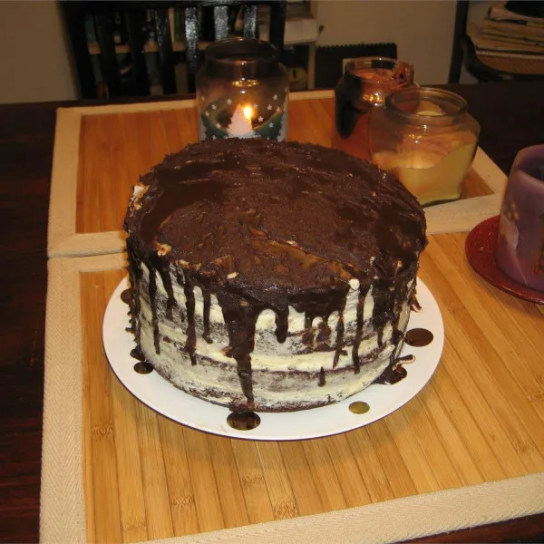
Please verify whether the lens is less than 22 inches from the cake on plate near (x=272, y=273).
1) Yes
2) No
2
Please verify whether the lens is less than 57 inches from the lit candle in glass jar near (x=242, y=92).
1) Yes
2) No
1
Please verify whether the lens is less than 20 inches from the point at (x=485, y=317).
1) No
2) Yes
1
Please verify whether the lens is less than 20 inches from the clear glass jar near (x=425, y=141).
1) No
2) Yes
1
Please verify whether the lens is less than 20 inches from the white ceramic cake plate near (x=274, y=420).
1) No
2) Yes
1
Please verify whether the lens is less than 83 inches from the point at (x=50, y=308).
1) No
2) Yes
2
